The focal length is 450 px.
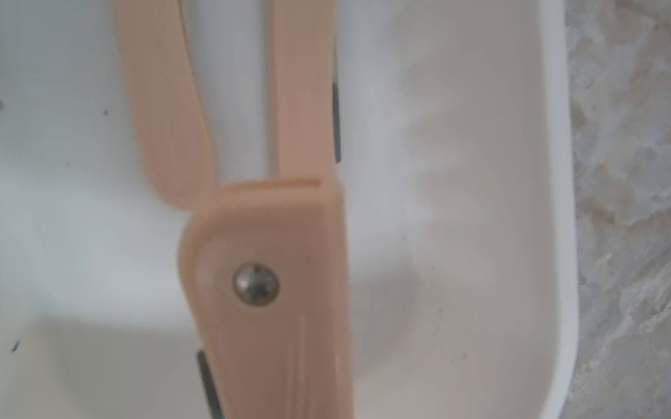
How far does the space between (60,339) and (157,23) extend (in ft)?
0.312

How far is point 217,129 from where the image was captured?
0.490 ft

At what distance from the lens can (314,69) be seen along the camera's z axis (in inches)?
5.89

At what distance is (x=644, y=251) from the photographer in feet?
0.595

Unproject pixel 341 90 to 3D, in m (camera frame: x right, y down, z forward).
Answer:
(0.001, -0.034, 0.157)

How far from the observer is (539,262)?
4.51 inches

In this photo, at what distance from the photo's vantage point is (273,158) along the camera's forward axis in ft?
0.502

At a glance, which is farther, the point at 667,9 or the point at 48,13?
the point at 667,9

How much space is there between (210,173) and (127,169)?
0.027 m

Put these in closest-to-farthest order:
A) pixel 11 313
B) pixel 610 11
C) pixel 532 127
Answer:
1. pixel 532 127
2. pixel 11 313
3. pixel 610 11

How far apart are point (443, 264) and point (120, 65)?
0.118 m

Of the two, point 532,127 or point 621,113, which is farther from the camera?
point 621,113

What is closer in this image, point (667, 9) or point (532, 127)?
point (532, 127)

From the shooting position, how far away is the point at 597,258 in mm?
177

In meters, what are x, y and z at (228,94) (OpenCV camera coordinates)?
(-0.034, -0.032, 0.150)

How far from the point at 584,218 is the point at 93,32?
6.85 inches

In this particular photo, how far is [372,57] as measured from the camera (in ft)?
0.518

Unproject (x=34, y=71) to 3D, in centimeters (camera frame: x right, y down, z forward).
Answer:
(-8.9, -3.7, 13.8)

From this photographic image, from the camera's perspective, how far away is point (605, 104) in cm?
17.2

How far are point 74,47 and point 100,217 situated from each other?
46 mm

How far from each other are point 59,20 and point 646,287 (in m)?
0.222

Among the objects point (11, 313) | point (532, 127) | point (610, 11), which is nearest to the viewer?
point (532, 127)

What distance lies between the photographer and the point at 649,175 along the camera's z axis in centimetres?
17.9
